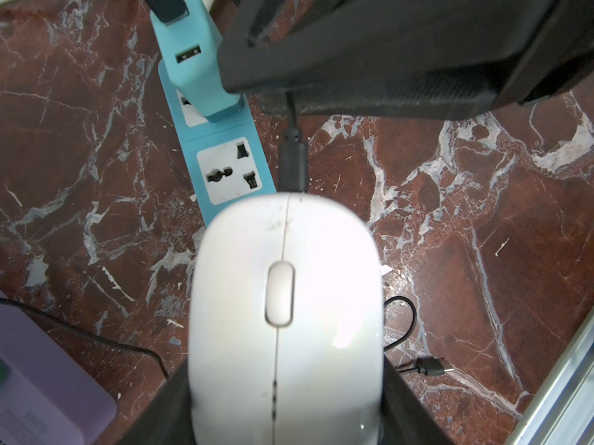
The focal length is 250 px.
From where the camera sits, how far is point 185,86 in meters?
0.117

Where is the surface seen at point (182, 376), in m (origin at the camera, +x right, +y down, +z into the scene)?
(-0.035, 0.044, 0.076)

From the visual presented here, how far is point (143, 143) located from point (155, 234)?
6.5 centimetres

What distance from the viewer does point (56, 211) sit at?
0.173m

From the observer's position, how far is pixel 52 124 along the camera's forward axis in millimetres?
177

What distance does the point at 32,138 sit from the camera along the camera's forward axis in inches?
6.88

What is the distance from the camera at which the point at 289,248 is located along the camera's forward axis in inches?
2.75

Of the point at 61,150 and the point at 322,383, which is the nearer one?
the point at 322,383

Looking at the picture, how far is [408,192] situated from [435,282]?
69 mm

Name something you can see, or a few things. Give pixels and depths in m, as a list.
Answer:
- white wireless mouse (285, 309): 0.067 m
- loose black connector (432, 366): 0.188 m

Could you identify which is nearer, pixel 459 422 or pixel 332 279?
pixel 332 279

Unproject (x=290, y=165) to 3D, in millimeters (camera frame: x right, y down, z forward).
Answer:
(-3, -19, 89)

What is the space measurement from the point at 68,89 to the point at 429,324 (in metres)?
0.320

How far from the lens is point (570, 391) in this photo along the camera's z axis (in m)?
0.203

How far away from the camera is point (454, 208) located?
0.675 ft

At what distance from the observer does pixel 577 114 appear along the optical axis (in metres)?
0.223

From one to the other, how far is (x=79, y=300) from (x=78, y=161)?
0.095 metres

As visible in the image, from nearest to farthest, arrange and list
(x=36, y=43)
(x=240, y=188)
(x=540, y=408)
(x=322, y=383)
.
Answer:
(x=322, y=383), (x=240, y=188), (x=36, y=43), (x=540, y=408)
